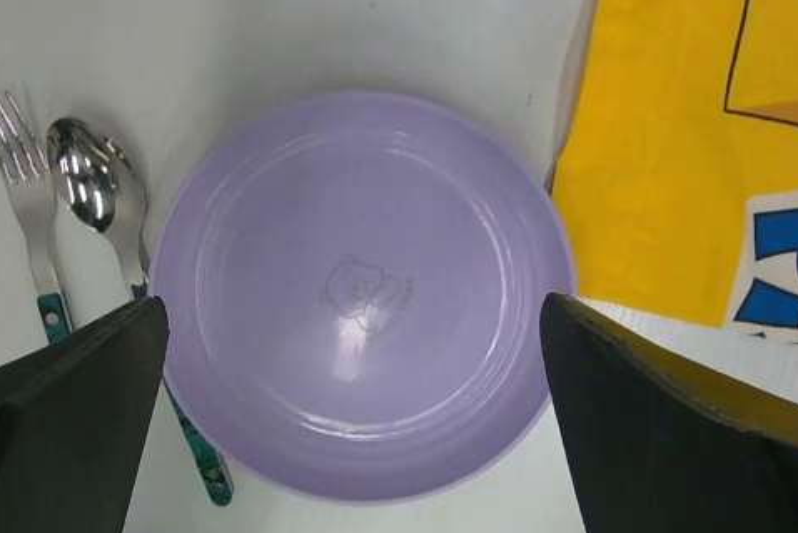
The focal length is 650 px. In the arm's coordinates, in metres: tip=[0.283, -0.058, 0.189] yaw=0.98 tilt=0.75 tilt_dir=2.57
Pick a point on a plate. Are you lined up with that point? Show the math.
Plate: at (359, 259)
Where the gripper would land if it went straight down: (362, 223)
Gap right in the image ≈ -0.001 m
Gap up in the image ≈ -0.018 m
Image right, in the arm's axes = (cos(yaw), sin(yaw)) = (cos(0.98), sin(0.98)) = (0.557, 0.830)
Image up, in the arm's axes = (-sin(yaw), cos(yaw)) = (-0.830, 0.557)
Move = gap right × image right + gap up × image up = -0.001 × (0.557, 0.830) + (-0.018) × (-0.830, 0.557) = (0.014, -0.011) m
New position = tip + move = (0.283, -0.058) + (0.014, -0.011) = (0.297, -0.069) m
Length of the move = √(0.014² + (-0.011)²) = 0.018 m
Lined up (within 0.02 m)? 0.018 < 0.02, so yes
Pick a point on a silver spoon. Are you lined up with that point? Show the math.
Silver spoon: at (99, 184)
Where the gripper would land if it went straight down: (362, 223)
Gap right in the image ≈ -0.124 m
Gap up in the image ≈ 0.020 m
Image right, in the arm's axes = (cos(yaw), sin(yaw)) = (cos(0.98), sin(0.98)) = (0.557, 0.830)
Image up, in the arm's axes = (-sin(yaw), cos(yaw)) = (-0.830, 0.557)
Move = gap right × image right + gap up × image up = -0.124 × (0.557, 0.830) + 0.020 × (-0.830, 0.557) = (-0.086, -0.092) m
New position = tip + move = (0.283, -0.058) + (-0.086, -0.092) = (0.197, -0.150) m
Length of the move = √((-0.086)² + (-0.092)²) = 0.126 m
Lined up (within 0.02 m)? 0.126 ≥ 0.02, so no
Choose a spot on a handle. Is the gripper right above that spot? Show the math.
Handle: at (50, 303)
Where the gripper would land if it went straight down: (362, 223)
Gap right in the image ≈ -0.157 m
Gap up in the image ≈ -0.040 m
Image right, in the arm's axes = (cos(yaw), sin(yaw)) = (cos(0.98), sin(0.98)) = (0.557, 0.830)
Image up, in the arm's axes = (-sin(yaw), cos(yaw)) = (-0.830, 0.557)
Move = gap right × image right + gap up × image up = -0.157 × (0.557, 0.830) + (-0.040) × (-0.830, 0.557) = (-0.054, -0.153) m
New position = tip + move = (0.283, -0.058) + (-0.054, -0.153) = (0.229, -0.211) m
Length of the move = √((-0.054)² + (-0.153)²) = 0.162 m
Lined up (within 0.02 m)? 0.162 ≥ 0.02, so no
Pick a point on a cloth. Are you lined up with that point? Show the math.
Cloth: at (715, 189)
Where the gripper would land if it went straight down: (362, 223)
Gap right in the image ≈ 0.168 m
Gap up in the image ≈ 0.017 m
Image right, in the arm's axes = (cos(yaw), sin(yaw)) = (cos(0.98), sin(0.98)) = (0.557, 0.830)
Image up, in the arm's axes = (-sin(yaw), cos(yaw)) = (-0.830, 0.557)
Move = gap right × image right + gap up × image up = 0.168 × (0.557, 0.830) + 0.017 × (-0.830, 0.557) = (0.079, 0.149) m
New position = tip + move = (0.283, -0.058) + (0.079, 0.149) = (0.362, 0.091) m
Length of the move = √(0.079² + 0.149²) = 0.169 m
Lined up (within 0.02 m)? 0.169 ≥ 0.02, so no
